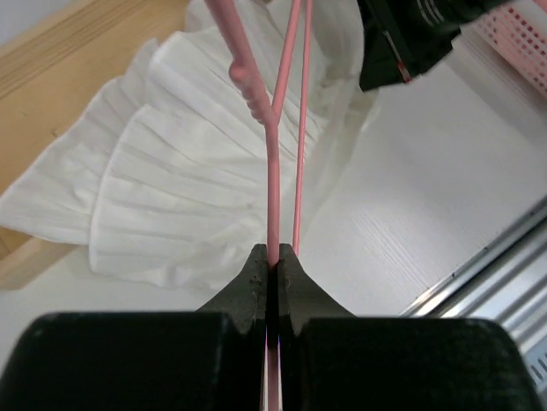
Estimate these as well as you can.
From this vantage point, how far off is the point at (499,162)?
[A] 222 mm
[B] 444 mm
B
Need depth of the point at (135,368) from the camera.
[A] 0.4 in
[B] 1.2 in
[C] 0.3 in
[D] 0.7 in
B
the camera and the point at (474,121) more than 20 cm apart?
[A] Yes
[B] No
A
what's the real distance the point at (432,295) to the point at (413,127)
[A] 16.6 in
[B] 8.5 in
B
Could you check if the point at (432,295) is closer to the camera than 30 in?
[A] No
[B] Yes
B
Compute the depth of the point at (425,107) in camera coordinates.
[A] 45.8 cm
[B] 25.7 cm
A
